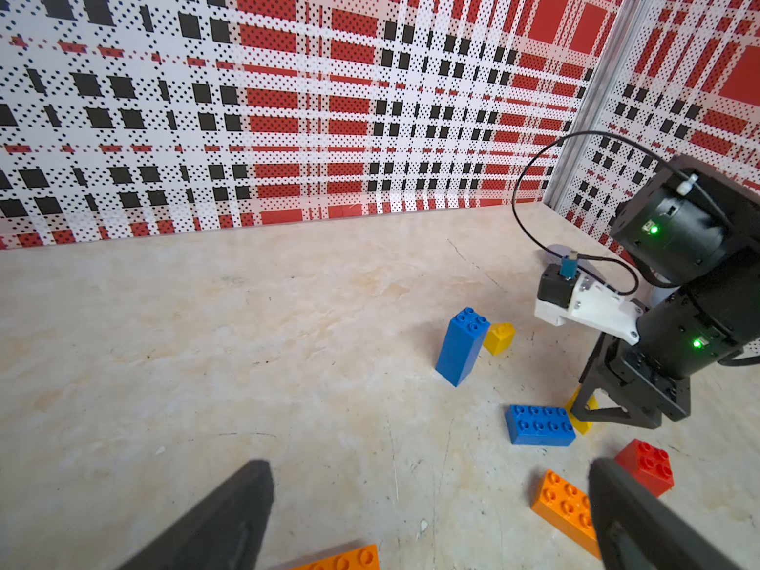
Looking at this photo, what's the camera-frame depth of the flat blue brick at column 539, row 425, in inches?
around 13.1 in

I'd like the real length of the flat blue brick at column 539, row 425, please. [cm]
around 6.8 cm

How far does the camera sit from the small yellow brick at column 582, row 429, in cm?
around 35.5 cm

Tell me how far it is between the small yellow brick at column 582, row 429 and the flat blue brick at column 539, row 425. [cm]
around 6.1 cm

